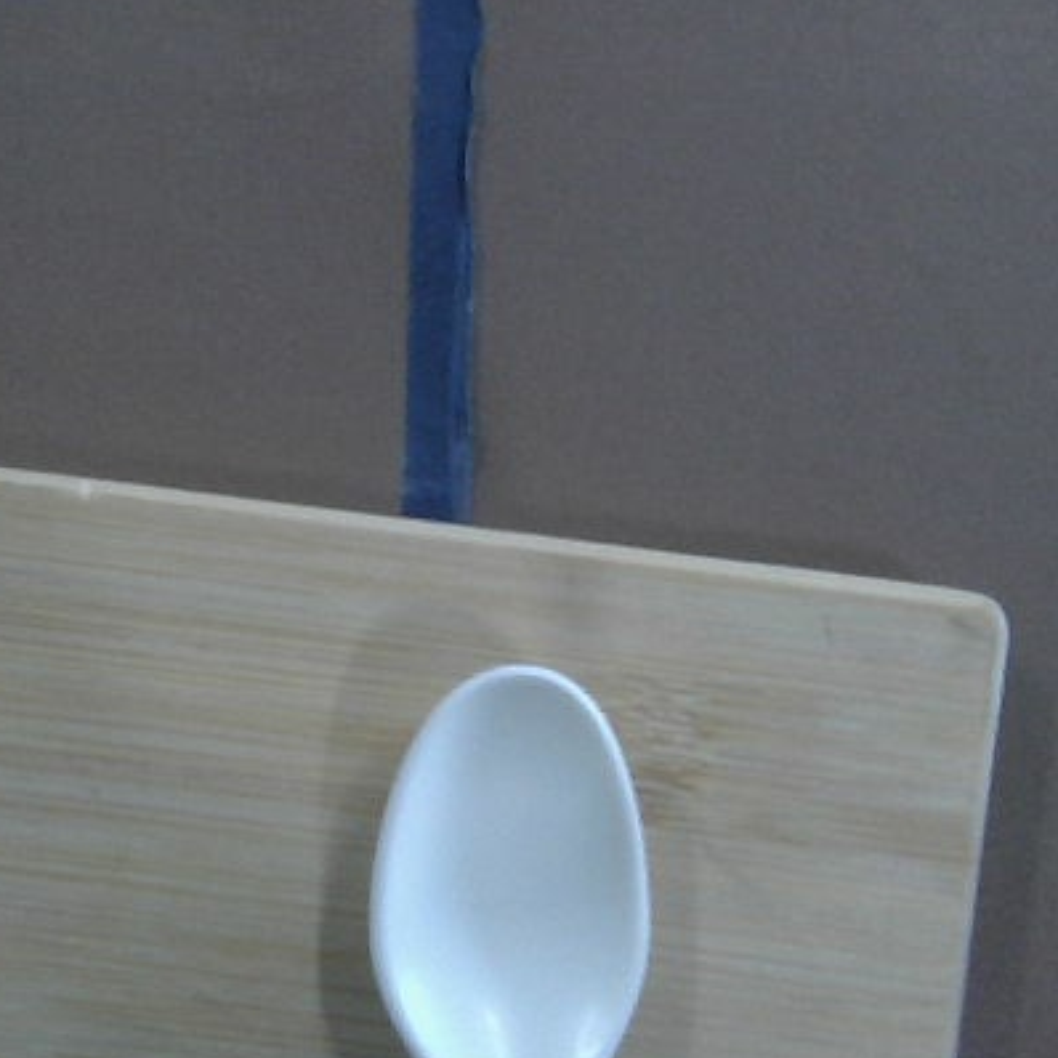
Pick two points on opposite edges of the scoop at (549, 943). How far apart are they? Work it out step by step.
True span ≈ 3.4 cm
Edge pixels: (373, 943), (647, 943)
Apparent span = 647 − 373 = 274 px
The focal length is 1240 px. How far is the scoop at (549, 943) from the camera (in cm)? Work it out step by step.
Depth = focal length × true span ÷ apparent span = 1240 × 3.4 ÷ 274 = 15.4 cm
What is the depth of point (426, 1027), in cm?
14.7
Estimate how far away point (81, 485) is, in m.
0.171
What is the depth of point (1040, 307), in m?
0.180
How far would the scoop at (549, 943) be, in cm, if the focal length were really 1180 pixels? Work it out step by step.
Depth = focal length × true span ÷ apparent span = 1180 × 3.4 ÷ 274 = 14.6 cm
